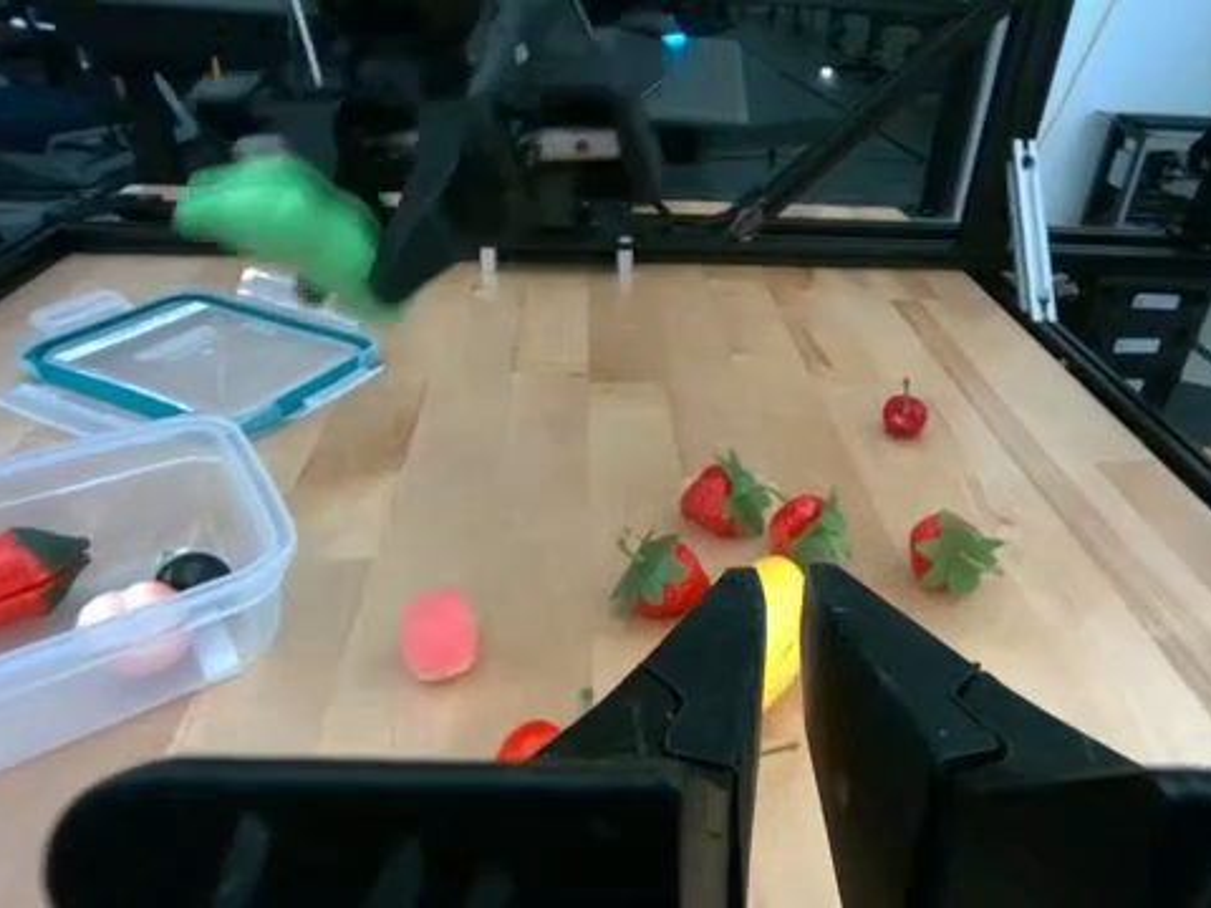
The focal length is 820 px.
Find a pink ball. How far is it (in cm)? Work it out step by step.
Location: (440, 621)
Edge pixels: (438, 591), (438, 679)
Size in pixels = 679 − 591 = 88 px
Physical size ≈ 3.1 cm
Depth = focal length × physical size / size in pixels = 820 × 3.1 / 88 = 28.9 cm
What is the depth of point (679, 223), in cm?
68.5
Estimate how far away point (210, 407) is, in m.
0.43
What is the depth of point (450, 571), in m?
0.35
